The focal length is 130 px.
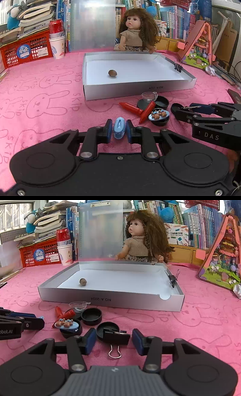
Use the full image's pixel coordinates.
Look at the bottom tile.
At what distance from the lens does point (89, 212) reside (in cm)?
50.9

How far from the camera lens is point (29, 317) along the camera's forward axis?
0.498 ft

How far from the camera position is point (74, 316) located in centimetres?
19.1

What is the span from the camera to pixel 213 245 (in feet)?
0.951

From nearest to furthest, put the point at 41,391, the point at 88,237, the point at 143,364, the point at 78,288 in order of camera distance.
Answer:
the point at 41,391 < the point at 143,364 < the point at 78,288 < the point at 88,237

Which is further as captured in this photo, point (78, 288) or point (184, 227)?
point (184, 227)

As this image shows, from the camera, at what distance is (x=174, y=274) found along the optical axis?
40.6 centimetres

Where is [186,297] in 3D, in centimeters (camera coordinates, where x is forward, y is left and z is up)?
(26.6, -15.2, 0.2)

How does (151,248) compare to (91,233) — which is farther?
(91,233)

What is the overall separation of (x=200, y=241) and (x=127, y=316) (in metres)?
0.538

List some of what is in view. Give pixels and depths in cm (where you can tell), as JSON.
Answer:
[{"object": "pink toy house", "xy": [225, 255]}, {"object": "black binder clip", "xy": [117, 337], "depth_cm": 13.5}]

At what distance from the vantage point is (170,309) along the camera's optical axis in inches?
8.57

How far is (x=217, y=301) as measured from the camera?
0.246m

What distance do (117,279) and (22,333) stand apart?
0.272 metres

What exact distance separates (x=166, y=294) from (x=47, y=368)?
26.1 centimetres

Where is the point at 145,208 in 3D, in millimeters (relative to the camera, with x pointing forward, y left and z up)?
(499, -126, 437)

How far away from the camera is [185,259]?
1.668 feet

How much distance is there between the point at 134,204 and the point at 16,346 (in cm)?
66.6
